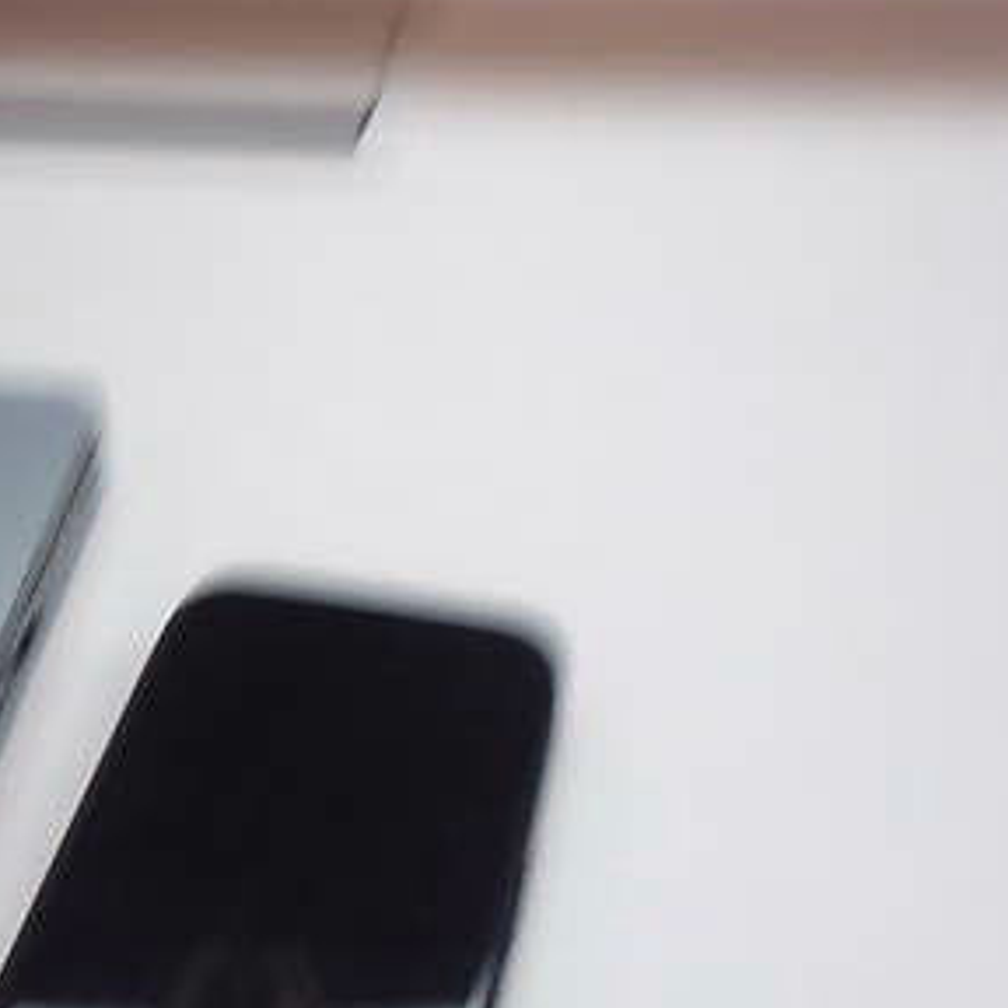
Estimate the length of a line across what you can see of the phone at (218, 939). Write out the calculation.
Physical size ≈ 7.9 cm
Edges: (40, 898), (486, 1003)
Apparent size = √((486 - 40)² + (1003 - 898)²) = 458 px
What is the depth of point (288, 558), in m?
0.353
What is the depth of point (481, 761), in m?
0.296
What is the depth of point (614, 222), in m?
0.446
